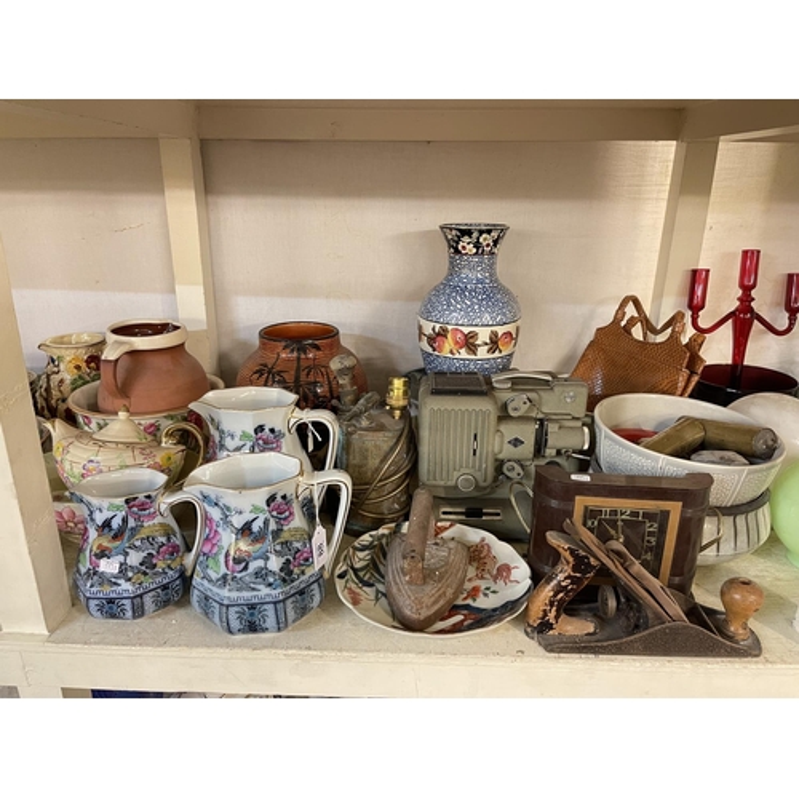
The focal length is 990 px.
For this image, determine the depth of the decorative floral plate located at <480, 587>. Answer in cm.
114.8
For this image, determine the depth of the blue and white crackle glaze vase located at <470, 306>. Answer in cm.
131.9
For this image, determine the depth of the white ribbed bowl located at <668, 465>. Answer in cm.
113.6
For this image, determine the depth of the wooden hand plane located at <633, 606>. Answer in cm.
108.2
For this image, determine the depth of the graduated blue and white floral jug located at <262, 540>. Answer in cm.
105.8
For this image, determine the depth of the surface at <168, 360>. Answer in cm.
128.4
